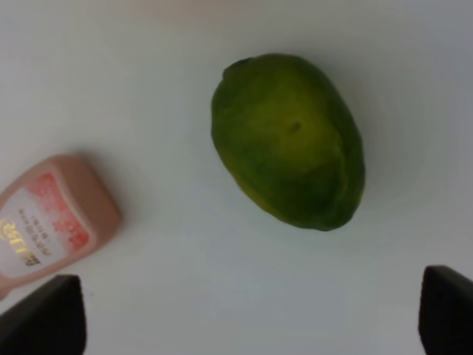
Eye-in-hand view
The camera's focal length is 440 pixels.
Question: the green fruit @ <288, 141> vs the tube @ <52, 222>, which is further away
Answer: The tube

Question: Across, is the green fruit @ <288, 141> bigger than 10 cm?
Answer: No

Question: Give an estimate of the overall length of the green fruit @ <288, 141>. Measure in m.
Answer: About 0.088 m

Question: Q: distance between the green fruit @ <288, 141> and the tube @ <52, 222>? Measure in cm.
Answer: About 13.2 cm

